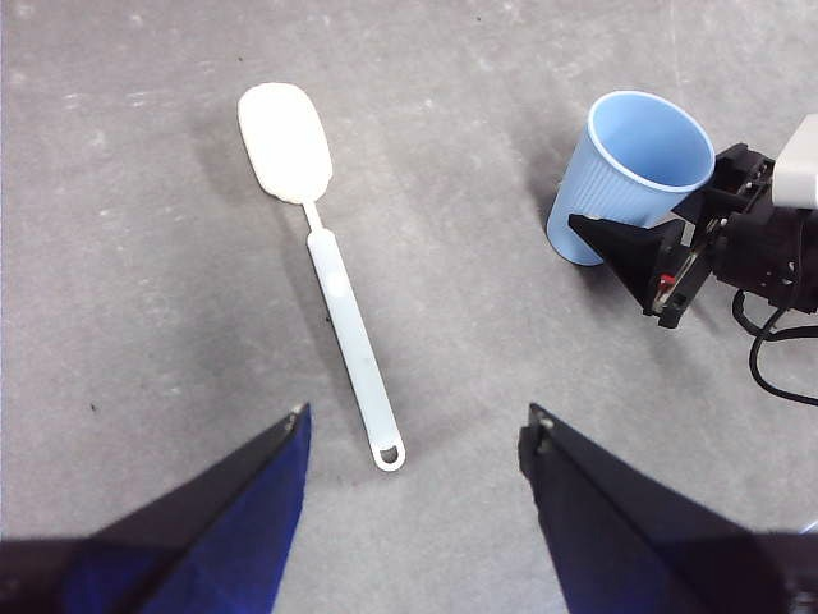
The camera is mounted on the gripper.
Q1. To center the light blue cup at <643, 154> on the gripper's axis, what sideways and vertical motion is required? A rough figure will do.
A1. 16 cm right, 3 cm up

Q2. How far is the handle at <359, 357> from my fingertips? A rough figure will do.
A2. 24 cm

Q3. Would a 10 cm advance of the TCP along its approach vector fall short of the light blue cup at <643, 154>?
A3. yes

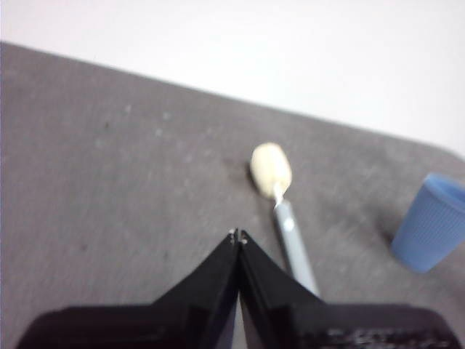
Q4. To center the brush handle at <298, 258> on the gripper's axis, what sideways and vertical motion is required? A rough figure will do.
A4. 6 cm right, 13 cm down

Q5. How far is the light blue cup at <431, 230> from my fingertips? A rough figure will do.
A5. 37 cm

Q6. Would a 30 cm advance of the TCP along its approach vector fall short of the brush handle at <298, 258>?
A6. no

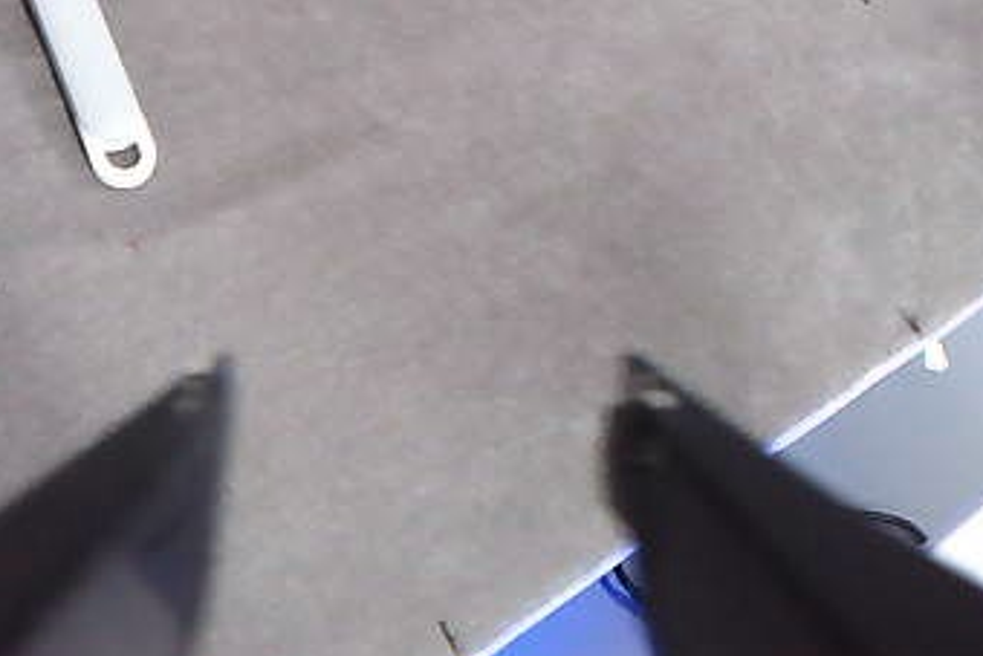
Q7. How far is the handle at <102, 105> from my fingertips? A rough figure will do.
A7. 28 cm

